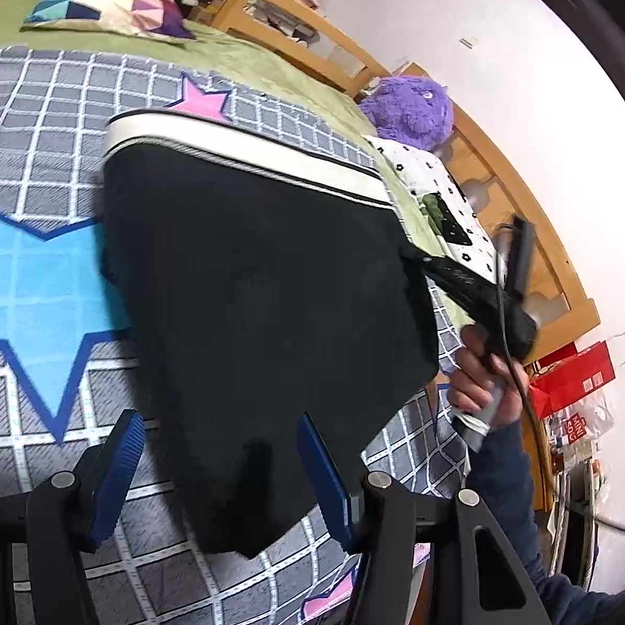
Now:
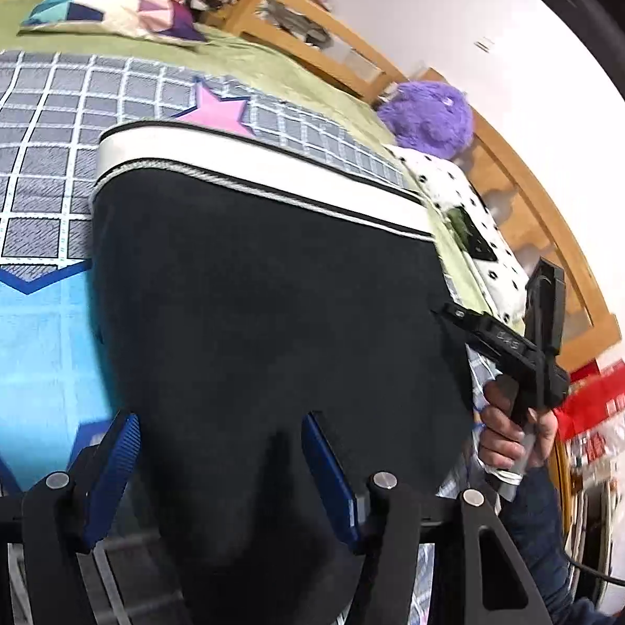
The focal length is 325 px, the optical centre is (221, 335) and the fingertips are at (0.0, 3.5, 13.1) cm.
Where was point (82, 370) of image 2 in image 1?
[89, 294]
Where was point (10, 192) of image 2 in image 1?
[28, 165]
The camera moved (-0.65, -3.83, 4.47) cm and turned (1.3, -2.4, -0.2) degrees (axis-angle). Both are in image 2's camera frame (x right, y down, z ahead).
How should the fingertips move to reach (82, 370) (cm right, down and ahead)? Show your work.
Match in image 1: (89, 294)
Lens distortion: too large to triangulate
Depth ~ 15.1 cm
Right of the camera ~ -6.9 cm
Down from the camera ~ 1.7 cm
From the fingertips = (right, down, depth) - fingertips = (-6.9, 1.7, 15.1) - (0.0, 3.5, 13.1) = (-6.9, -1.8, 2.0) cm
Between the fingers? no
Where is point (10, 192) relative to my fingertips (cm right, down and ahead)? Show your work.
Match in image 1: (28, 165)
Lens distortion: too large to triangulate
Depth ~ 17.0 cm
Right of the camera ~ -14.3 cm
Down from the camera ~ -9.7 cm
From the fingertips = (right, down, depth) - fingertips = (-14.3, -9.7, 17.0) - (0.0, 3.5, 13.1) = (-14.3, -13.2, 3.9) cm
Between the fingers? no
